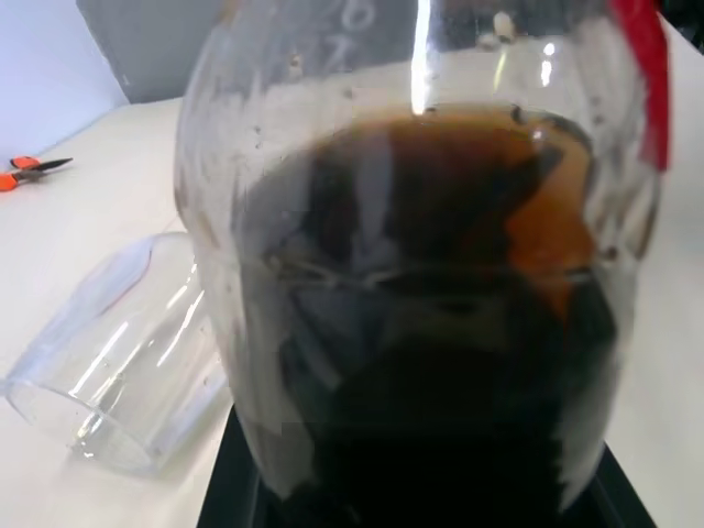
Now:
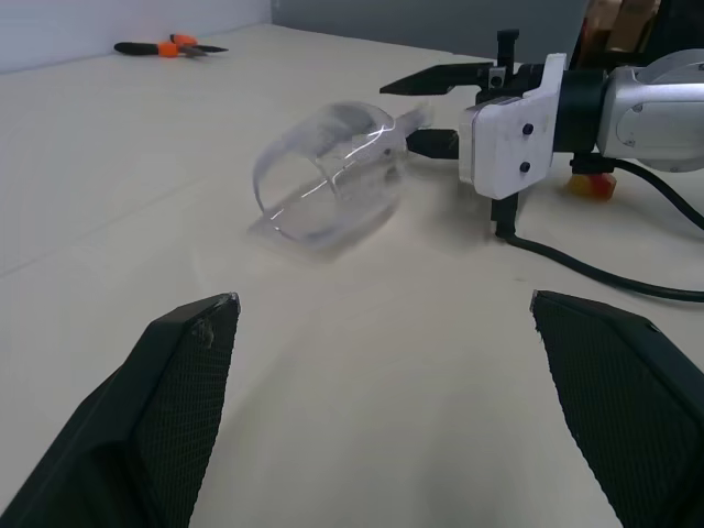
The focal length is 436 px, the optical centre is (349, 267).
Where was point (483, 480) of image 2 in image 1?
out of view
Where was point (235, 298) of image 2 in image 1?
on the gripper
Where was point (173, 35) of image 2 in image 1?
[13, 160]
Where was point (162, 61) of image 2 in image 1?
[0, 198]
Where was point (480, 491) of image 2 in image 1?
out of view
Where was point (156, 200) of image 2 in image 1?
out of view
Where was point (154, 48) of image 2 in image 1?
out of view
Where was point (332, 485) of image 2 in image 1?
out of view
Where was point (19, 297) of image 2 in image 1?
out of view
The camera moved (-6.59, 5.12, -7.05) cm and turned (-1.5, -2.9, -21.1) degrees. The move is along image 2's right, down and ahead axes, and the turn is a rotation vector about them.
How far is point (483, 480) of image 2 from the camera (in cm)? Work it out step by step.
Same point in image 1: out of view, so can't triangulate
Depth by eye: about 14.7 cm
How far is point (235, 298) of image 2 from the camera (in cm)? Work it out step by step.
Same point in image 1: it moves with the camera, so can't triangulate
Depth by eye: about 10.2 cm
